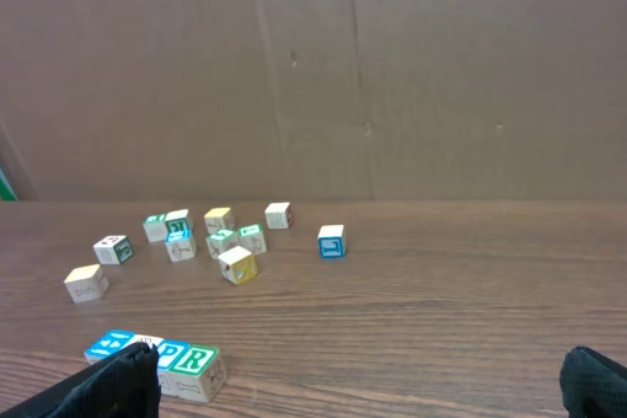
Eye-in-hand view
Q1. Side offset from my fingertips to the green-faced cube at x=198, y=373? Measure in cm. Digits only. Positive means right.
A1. -13

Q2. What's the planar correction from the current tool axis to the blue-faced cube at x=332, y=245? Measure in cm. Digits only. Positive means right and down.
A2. [-5, 16]

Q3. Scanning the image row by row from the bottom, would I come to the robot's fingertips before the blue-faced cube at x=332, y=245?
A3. yes

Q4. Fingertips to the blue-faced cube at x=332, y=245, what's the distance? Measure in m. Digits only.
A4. 0.40

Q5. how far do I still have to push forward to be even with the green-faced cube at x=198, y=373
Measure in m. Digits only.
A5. 0.16

